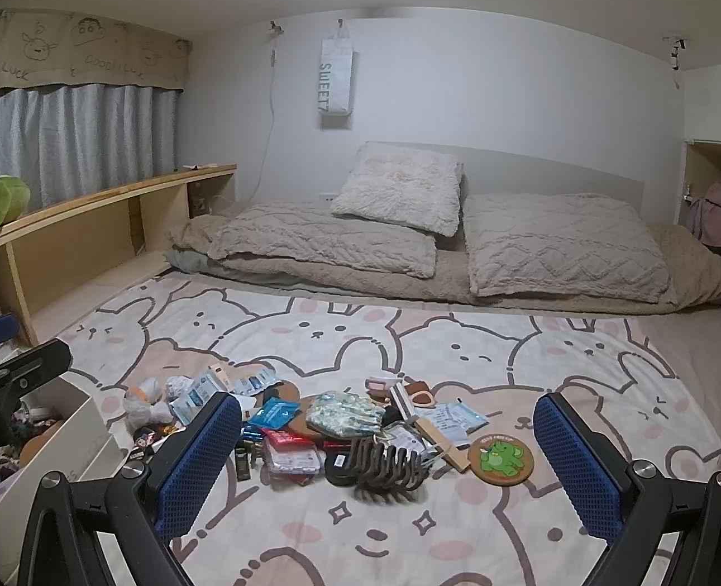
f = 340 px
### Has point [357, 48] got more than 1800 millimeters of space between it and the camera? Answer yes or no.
No.

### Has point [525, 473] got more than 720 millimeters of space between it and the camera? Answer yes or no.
No.

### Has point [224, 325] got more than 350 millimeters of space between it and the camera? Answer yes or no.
Yes.

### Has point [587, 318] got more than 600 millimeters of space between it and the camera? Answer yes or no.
Yes.

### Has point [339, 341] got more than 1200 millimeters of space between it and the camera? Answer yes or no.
No.

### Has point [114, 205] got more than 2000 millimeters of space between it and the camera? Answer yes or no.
No.

